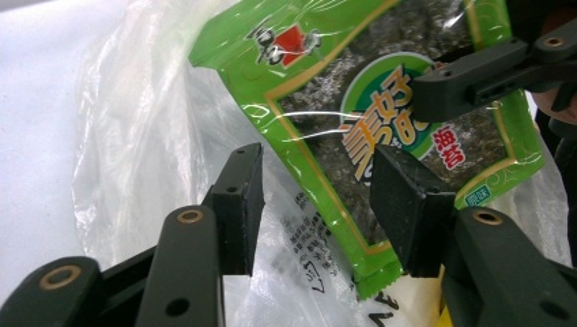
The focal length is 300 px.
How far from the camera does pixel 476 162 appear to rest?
15.5 cm

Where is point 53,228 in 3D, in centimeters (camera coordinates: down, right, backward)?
(2.4, -8.9, -11.1)

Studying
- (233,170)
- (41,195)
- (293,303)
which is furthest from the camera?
(293,303)

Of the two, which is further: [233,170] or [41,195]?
[41,195]

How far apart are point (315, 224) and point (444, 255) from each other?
0.080 metres

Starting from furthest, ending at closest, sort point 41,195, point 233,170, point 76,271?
point 41,195 > point 233,170 > point 76,271

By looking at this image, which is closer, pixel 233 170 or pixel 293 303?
pixel 233 170

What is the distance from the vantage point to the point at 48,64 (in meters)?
0.131

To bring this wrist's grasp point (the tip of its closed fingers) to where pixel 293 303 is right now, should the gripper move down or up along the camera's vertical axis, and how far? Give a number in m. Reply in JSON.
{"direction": "down", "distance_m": 0.061}

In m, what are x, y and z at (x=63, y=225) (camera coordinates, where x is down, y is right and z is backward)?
(0.024, -0.086, -0.112)

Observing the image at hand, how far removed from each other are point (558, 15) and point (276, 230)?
16.5 centimetres

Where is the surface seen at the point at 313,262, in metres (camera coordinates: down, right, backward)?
(0.047, 0.012, -0.142)

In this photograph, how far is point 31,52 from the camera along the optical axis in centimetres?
13.0

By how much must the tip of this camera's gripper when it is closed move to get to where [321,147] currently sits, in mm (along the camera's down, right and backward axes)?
(-9, 5, -25)

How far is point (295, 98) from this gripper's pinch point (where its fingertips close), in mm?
37

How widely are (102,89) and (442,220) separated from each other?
0.150 metres

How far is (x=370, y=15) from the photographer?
12.8 centimetres

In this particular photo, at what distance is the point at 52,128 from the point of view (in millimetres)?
123

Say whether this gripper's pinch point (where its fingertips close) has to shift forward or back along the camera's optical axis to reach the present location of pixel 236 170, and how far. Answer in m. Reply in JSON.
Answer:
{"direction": "back", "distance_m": 0.024}

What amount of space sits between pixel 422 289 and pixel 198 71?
181 millimetres

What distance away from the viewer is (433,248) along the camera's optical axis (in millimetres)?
74

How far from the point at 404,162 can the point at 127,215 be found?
110mm

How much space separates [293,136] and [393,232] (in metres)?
0.064

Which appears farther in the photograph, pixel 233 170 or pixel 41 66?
pixel 41 66

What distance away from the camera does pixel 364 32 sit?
0.129m

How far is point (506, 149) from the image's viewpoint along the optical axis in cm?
15.6

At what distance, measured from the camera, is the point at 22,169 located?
0.113 metres
